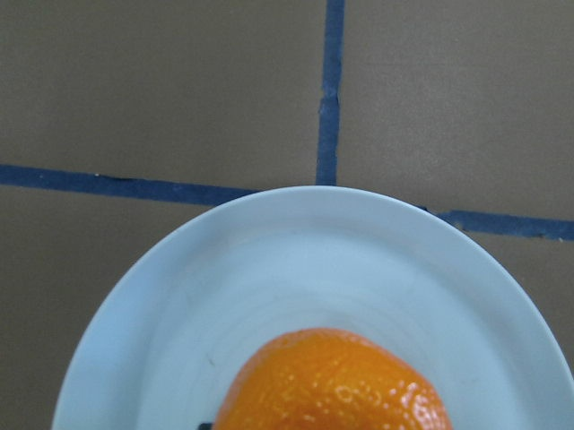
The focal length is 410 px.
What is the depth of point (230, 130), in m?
0.205
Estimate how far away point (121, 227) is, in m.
0.192
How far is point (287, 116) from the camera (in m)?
0.208
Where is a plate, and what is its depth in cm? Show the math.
Location: (314, 250)
Edge pixels: (100, 308), (535, 308)
Span in pixels = 535 − 100 = 435 px
Physical span ≈ 18.0 cm
Depth = focal length × physical span / span in pixels = 410 × 18.0 / 435 = 17.0 cm
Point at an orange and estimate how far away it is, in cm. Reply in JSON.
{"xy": [332, 386], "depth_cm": 14.8}
